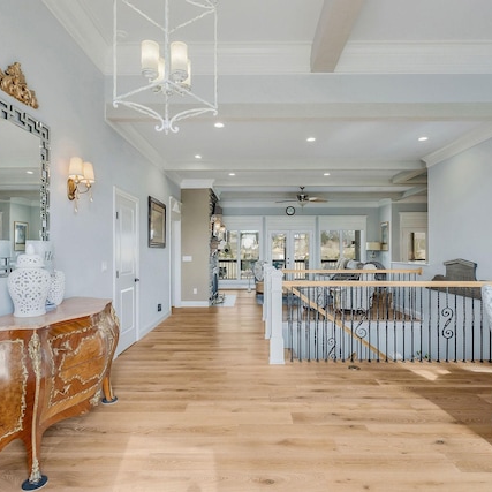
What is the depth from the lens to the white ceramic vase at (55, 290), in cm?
260.2
